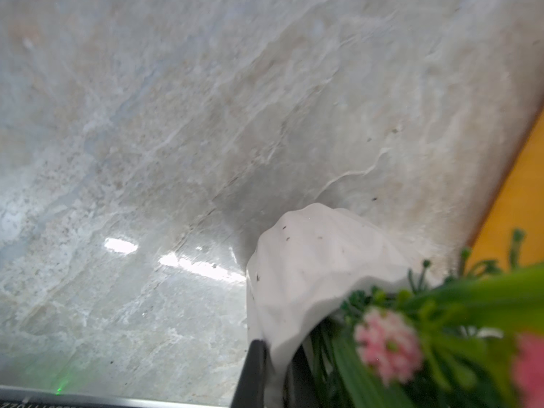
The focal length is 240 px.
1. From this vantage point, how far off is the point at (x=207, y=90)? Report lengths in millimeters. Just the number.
148
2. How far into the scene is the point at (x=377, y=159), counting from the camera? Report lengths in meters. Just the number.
0.186
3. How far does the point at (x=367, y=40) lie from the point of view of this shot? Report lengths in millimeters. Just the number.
166
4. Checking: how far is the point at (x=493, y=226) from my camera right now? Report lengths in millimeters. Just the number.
213
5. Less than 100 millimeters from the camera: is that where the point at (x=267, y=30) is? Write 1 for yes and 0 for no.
0
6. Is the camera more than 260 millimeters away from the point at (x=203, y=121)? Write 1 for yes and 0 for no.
0
